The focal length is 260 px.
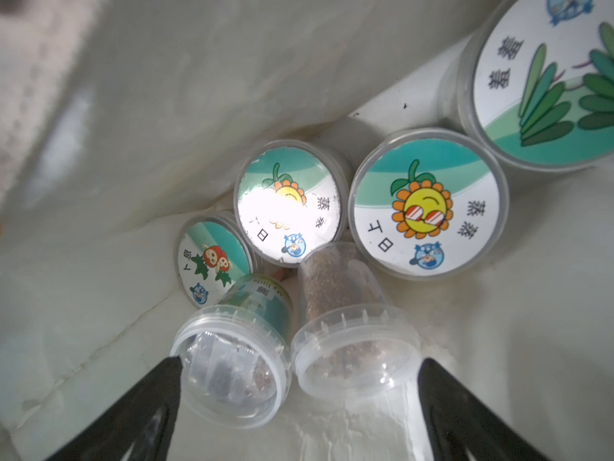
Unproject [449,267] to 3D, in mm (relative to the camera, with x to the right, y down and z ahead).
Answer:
(78, 19, 143)

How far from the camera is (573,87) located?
0.352 feet

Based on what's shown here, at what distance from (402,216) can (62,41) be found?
13.9 cm

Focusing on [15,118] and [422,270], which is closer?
[15,118]

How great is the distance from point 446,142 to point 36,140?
146 mm

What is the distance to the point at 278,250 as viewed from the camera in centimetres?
17.9

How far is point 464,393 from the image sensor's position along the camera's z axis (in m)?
0.08

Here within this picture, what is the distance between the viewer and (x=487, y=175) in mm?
125

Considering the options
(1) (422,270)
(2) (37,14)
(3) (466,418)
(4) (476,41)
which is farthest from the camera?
(1) (422,270)

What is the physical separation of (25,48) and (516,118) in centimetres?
16.4

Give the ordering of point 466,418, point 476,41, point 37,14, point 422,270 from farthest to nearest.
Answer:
point 422,270
point 476,41
point 466,418
point 37,14

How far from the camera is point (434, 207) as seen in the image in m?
0.14

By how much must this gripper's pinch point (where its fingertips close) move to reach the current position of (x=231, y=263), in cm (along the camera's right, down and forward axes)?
(-6.0, -2.5, 11.0)

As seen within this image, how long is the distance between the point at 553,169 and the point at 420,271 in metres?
0.07

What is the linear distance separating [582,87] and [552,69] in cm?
1.4

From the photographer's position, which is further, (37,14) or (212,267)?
(212,267)

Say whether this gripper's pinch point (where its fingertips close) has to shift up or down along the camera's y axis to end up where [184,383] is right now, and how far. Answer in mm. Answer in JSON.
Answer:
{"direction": "down", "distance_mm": 25}

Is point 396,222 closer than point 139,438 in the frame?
No

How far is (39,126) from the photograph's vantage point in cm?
5.4

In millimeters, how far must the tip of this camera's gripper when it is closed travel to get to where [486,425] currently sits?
55

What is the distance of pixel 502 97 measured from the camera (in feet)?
0.38

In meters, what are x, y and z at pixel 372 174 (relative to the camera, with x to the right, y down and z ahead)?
(0.035, -0.028, 0.140)

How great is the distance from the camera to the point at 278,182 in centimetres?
16.6

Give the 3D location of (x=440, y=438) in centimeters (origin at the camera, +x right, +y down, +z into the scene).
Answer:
(4.3, 6.2, 8.4)

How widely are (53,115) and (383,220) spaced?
135 millimetres

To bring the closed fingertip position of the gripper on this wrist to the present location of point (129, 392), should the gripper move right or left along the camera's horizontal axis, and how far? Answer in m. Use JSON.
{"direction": "left", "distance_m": 0.050}

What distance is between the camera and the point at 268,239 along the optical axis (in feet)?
0.59
